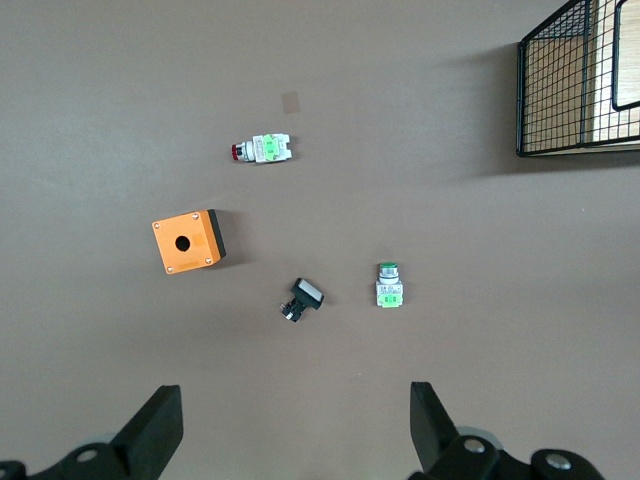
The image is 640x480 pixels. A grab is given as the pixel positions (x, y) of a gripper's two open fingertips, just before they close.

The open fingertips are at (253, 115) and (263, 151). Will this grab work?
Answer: No

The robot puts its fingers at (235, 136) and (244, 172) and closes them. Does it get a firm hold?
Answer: Yes

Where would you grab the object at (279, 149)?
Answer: [[259, 130], [266, 170]]

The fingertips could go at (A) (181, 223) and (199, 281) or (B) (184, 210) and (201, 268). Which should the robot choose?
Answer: B

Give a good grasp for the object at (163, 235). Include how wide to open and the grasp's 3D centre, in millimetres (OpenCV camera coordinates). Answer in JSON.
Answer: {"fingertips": [[185, 209], [197, 269]], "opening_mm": 89, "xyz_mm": [-191, -6, 563]}

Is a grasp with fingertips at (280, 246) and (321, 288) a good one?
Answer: No

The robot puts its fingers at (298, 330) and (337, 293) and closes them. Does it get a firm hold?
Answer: No

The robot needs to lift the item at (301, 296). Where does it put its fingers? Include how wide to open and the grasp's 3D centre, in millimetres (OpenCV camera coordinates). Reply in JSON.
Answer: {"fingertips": [[284, 282], [323, 313]], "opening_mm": 76, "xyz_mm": [-30, 83, 598]}

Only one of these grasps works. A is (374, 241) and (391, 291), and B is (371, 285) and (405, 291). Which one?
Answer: B

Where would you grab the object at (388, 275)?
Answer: [[369, 282], [406, 282]]

